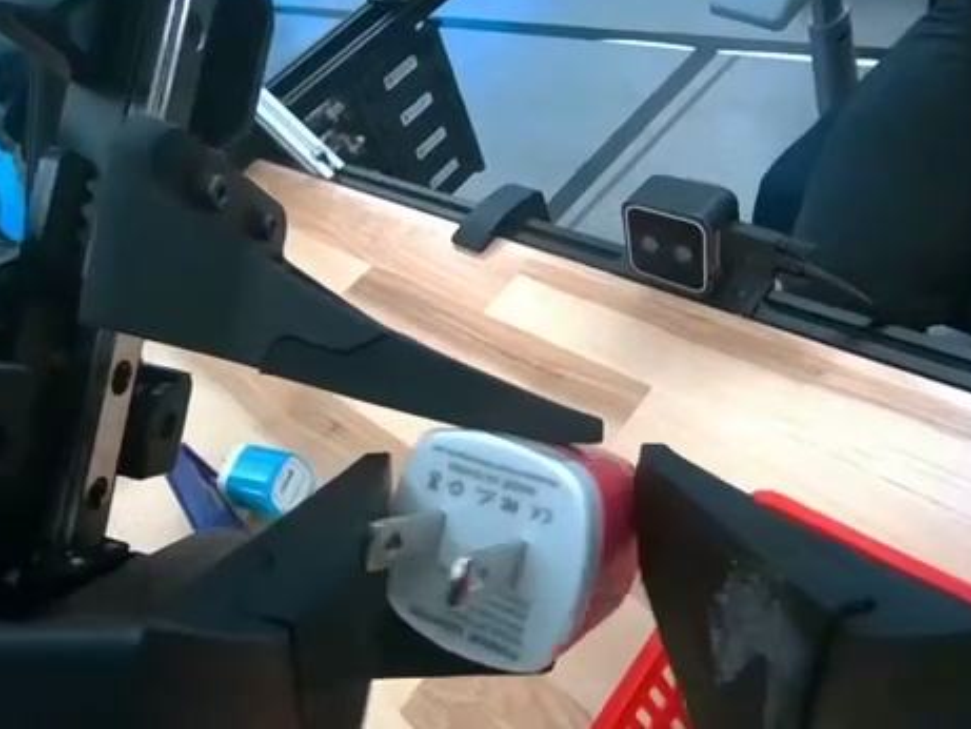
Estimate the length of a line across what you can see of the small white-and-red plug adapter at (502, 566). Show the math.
Actual size ≈ 3.0 cm
Edges: (488, 665), (521, 438)
Size in the image = √((521 − 488)² + (665 − 438)²) = 229 px
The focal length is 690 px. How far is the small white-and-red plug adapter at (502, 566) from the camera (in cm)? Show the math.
Distance = focal length × actual size ÷ size in the image = 690 × 3.0 ÷ 229 = 9.0 cm
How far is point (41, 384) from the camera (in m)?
0.110
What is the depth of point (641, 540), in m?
0.101
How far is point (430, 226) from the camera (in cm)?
46.0
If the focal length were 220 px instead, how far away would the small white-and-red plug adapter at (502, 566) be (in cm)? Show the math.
Distance = focal length × actual size ÷ size in the image = 220 × 3.0 ÷ 229 = 2.9 cm
